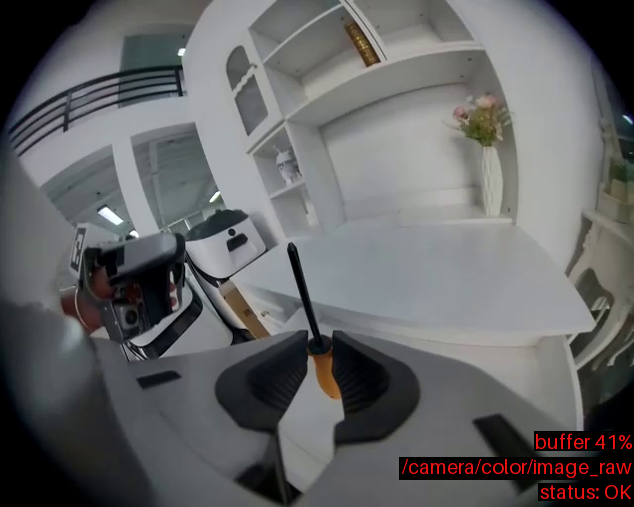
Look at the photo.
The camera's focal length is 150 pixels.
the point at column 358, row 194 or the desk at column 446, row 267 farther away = point at column 358, row 194
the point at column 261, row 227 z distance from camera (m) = 1.330
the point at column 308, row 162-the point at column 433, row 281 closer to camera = point at column 433, row 281
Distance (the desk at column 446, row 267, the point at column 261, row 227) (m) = 1.376
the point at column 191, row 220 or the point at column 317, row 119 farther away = point at column 191, row 220
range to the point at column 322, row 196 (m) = 0.651
